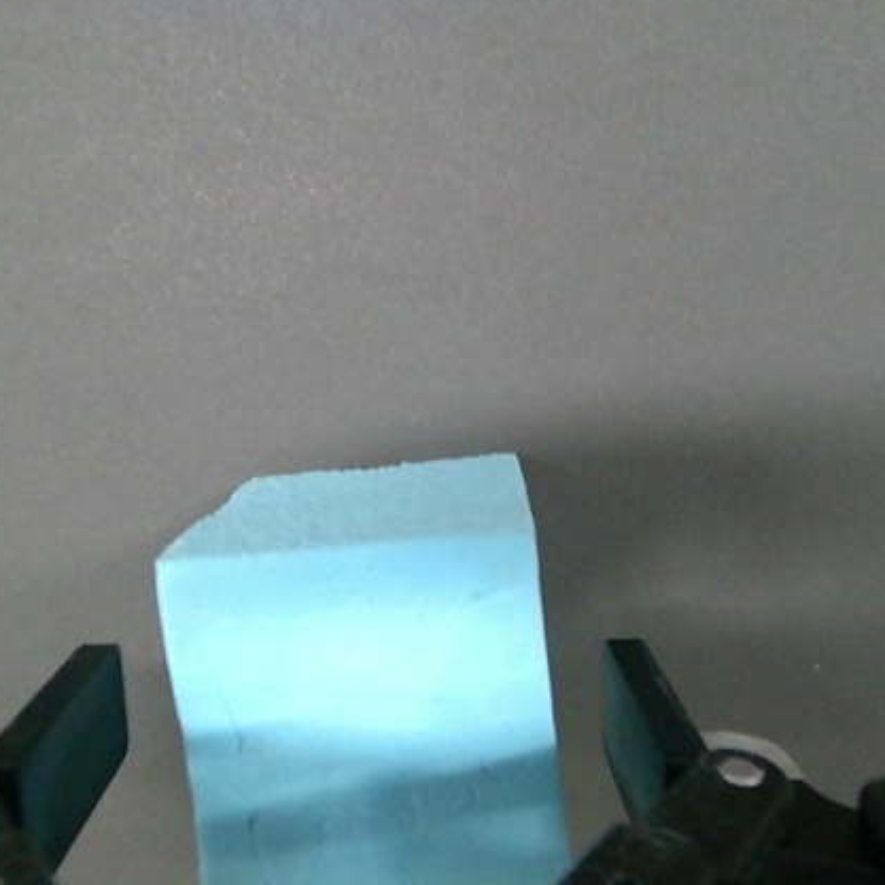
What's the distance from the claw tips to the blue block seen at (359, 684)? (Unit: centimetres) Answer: 4.8
